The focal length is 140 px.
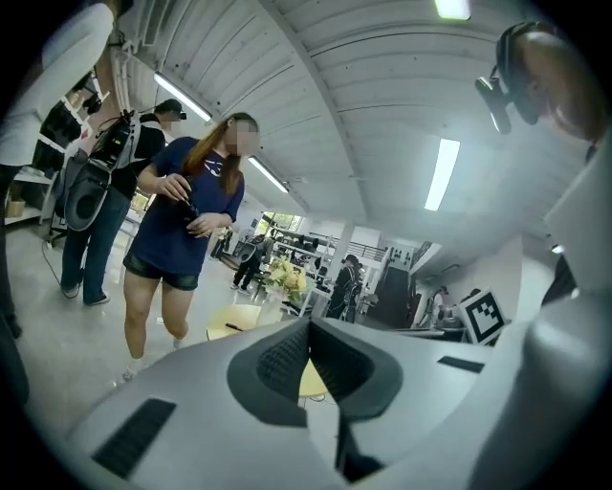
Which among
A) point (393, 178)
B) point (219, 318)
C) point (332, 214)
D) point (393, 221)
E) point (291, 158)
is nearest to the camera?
point (219, 318)

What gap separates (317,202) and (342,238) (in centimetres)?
126.8

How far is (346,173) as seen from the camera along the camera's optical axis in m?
2.45

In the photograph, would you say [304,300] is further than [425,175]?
Yes

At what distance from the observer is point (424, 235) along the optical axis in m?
2.83

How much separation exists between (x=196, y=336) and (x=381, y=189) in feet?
11.26

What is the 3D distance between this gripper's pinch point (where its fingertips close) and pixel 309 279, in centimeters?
293.7

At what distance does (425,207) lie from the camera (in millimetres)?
1718

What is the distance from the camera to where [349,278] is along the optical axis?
2308mm

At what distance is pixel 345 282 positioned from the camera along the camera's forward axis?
7.622ft

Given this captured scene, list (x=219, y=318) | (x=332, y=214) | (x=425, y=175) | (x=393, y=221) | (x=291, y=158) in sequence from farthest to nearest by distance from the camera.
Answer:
(x=332, y=214)
(x=393, y=221)
(x=291, y=158)
(x=425, y=175)
(x=219, y=318)

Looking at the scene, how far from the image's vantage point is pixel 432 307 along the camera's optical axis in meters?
2.93

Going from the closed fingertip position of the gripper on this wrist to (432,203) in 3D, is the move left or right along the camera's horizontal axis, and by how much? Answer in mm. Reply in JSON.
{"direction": "right", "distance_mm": 1731}

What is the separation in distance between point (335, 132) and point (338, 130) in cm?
4.6

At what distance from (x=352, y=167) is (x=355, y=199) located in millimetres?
1236

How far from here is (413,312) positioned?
371.6cm

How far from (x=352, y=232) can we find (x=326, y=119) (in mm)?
2692

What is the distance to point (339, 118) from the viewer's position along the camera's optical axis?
1.42 meters

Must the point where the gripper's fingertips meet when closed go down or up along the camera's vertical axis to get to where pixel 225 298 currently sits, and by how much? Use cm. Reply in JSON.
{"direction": "down", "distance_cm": 82.2}

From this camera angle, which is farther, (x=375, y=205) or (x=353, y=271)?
(x=375, y=205)

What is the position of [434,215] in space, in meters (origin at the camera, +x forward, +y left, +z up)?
(2.314, -2.606, 0.653)

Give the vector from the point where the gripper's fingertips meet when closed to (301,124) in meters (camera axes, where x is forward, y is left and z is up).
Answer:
(1.646, 0.065, 1.877)

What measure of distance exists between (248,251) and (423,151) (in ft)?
10.95

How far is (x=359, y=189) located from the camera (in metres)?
2.44

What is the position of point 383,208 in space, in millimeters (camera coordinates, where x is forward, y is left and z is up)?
(2927, -1744, 890)

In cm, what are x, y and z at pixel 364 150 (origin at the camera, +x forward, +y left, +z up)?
(179.1, -86.4, 142.3)

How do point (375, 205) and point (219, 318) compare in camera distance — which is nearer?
point (219, 318)
